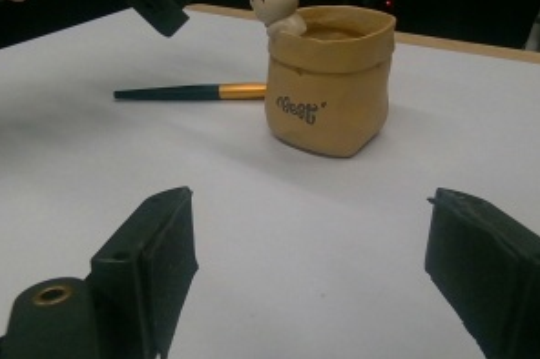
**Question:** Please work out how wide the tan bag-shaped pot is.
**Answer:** For the tan bag-shaped pot, the width is 2.9 inches.

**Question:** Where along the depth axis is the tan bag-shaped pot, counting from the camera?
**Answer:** Along the camera's viewing axis, the tan bag-shaped pot is 8.8 inches out.

